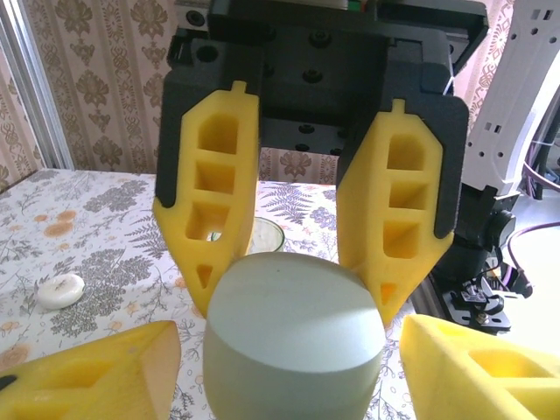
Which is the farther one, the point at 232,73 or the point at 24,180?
the point at 24,180

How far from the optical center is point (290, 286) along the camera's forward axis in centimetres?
8.2

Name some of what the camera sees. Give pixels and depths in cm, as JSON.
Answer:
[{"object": "case", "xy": [293, 325], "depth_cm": 6.8}]

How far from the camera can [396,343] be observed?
0.38 m

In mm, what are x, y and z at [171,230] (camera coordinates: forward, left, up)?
(90, 30, -5)

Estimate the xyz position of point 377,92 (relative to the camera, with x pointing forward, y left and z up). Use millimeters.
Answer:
(98, -27, 34)

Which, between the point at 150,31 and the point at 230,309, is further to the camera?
the point at 150,31

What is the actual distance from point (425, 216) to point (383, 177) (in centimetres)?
1.6

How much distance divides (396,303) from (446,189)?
1.35 inches

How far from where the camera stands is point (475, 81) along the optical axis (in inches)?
24.93

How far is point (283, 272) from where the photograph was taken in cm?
8.8

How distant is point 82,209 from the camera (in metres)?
0.59

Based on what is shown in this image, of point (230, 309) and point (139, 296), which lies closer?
point (230, 309)

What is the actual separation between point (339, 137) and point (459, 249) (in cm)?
36.1

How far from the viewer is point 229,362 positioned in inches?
2.47

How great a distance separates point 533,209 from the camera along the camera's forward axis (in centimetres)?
64.7

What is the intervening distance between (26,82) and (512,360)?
85.8 cm

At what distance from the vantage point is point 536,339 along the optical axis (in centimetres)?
39.1
